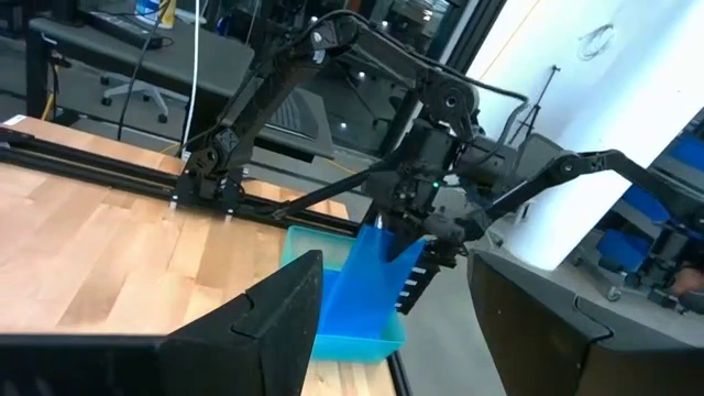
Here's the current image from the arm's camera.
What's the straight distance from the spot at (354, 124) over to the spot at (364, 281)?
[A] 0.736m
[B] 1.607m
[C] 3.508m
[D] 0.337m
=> [C]
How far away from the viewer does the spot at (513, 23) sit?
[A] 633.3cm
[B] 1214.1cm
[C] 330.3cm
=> [C]
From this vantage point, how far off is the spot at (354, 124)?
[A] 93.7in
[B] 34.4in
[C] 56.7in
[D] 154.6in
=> [D]
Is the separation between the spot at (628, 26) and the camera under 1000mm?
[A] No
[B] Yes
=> [A]
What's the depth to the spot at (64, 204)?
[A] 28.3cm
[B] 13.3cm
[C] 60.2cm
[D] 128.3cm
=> [C]
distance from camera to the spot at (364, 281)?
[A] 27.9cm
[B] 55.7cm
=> [B]
